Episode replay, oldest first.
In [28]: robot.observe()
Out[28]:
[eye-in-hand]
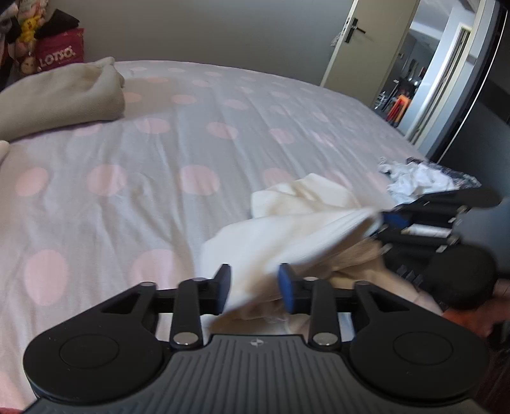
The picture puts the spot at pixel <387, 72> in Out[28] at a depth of 1.90 meters.
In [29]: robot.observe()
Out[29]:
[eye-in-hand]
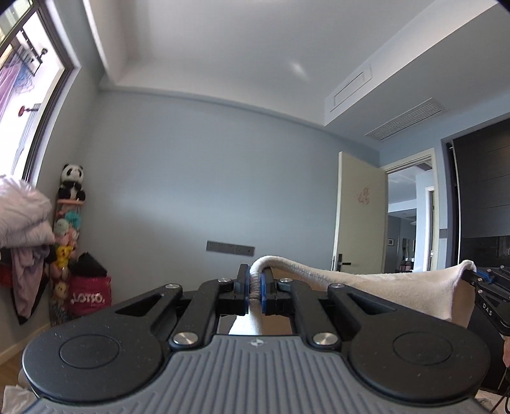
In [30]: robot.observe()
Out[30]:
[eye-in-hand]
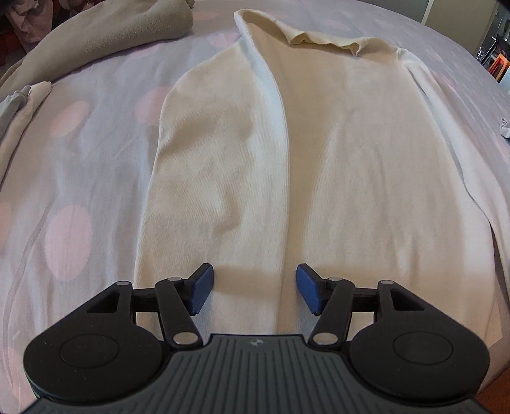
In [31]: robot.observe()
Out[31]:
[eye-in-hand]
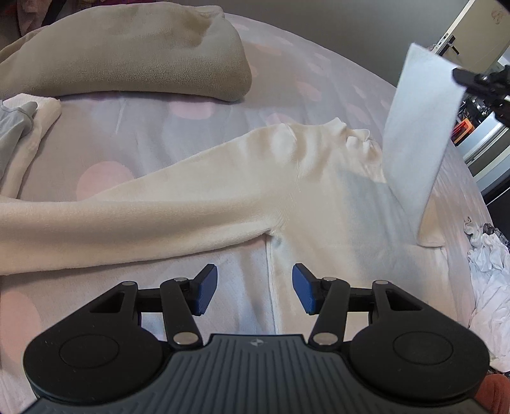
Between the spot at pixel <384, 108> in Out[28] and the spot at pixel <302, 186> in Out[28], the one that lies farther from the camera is the spot at pixel <384, 108> in Out[28].
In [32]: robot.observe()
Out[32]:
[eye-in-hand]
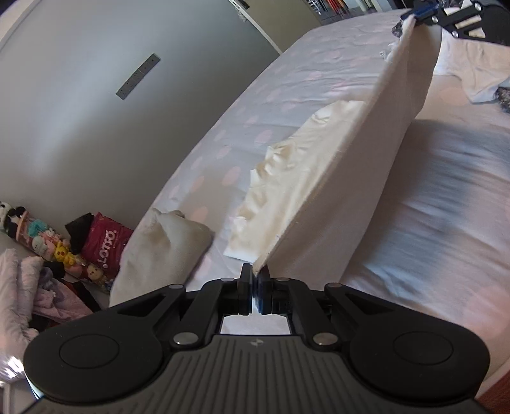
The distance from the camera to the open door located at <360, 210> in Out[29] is 2.33 meters.
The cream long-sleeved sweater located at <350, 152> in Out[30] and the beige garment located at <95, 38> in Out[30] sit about 0.47 meters from each other.
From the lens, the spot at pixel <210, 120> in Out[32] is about 1.80 meters away.
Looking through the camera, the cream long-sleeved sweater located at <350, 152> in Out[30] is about 0.23 meters away.
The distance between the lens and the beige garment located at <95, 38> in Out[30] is 0.27 meters.
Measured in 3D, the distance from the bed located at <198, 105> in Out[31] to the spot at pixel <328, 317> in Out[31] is 0.33 meters.
